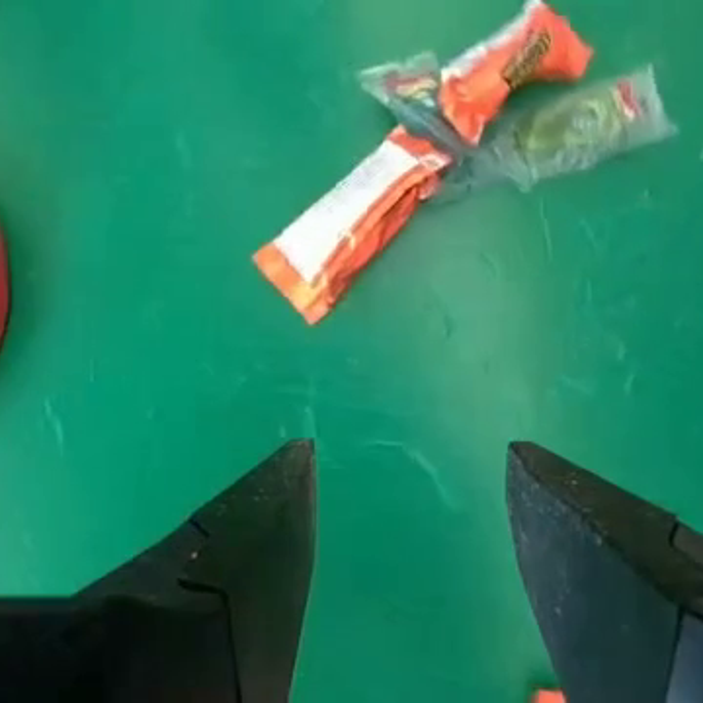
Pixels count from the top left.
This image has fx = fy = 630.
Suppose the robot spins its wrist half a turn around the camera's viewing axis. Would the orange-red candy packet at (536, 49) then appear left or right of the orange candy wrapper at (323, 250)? left
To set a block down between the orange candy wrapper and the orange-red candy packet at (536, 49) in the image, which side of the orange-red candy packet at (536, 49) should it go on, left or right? left
